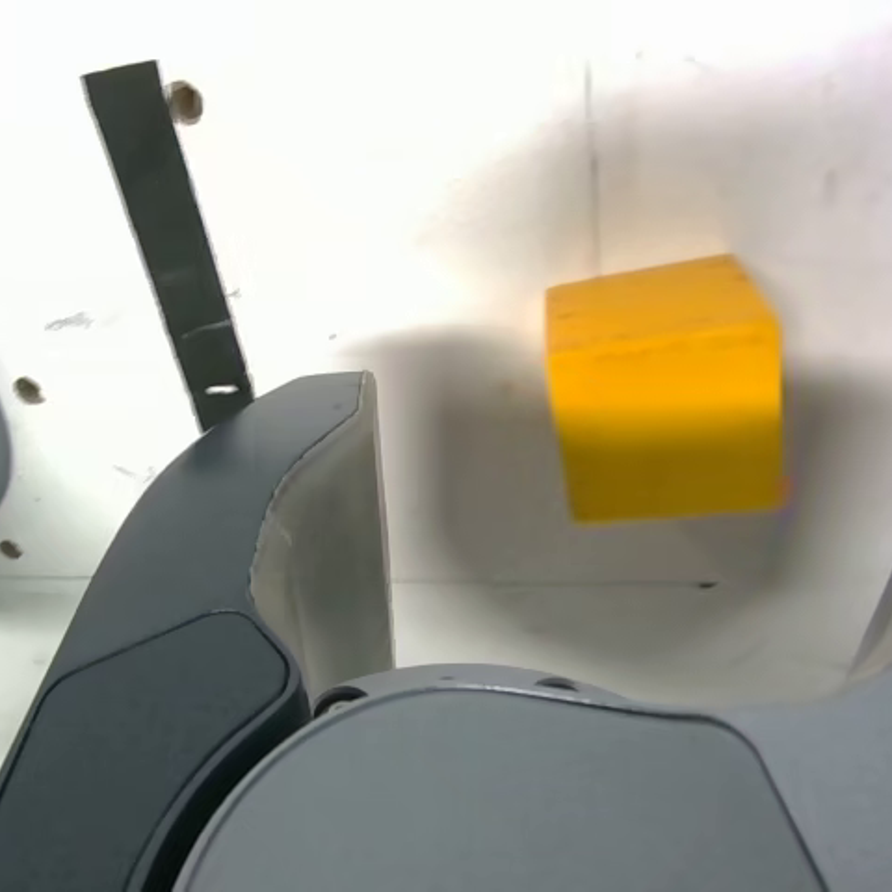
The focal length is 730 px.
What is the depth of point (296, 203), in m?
0.170
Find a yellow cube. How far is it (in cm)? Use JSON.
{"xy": [666, 389], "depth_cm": 13.1}
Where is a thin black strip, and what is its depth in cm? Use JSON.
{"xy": [166, 231], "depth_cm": 18.0}
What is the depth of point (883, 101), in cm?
13.6
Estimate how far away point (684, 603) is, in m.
0.205
